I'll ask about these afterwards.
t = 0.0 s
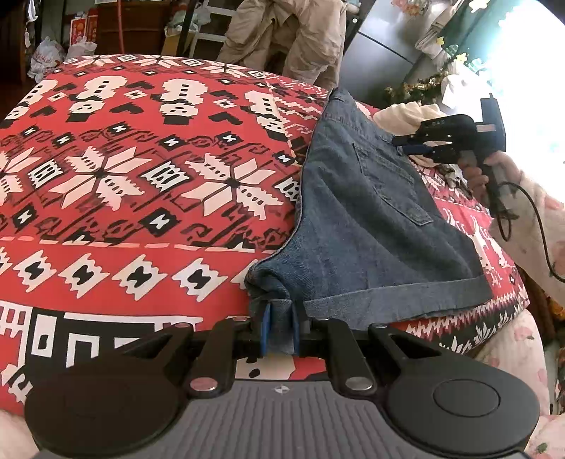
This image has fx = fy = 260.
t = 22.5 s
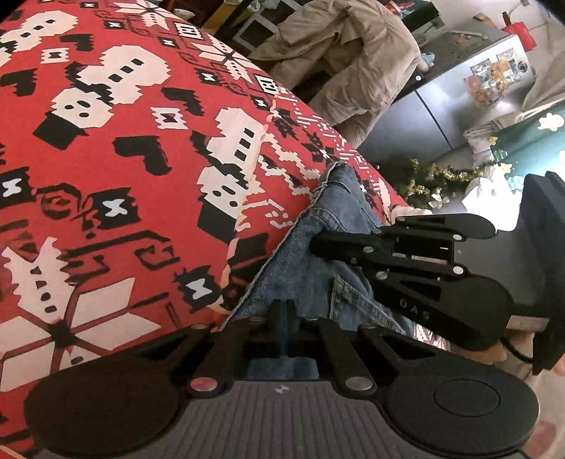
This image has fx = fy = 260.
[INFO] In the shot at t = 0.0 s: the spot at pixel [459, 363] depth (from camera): 6.0 cm
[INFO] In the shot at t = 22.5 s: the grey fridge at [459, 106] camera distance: 111.1 cm
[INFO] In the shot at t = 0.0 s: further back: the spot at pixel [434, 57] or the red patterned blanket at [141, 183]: The spot at pixel [434, 57]
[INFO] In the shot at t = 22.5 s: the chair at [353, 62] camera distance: 73.9 cm
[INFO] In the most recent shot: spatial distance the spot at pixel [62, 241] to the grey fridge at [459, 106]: 172.8 cm
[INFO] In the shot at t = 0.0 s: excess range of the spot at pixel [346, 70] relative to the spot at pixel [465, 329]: 112.1 cm
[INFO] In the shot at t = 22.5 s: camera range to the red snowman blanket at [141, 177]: 14.4 cm
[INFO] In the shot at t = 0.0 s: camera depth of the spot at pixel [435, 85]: 117.2 cm
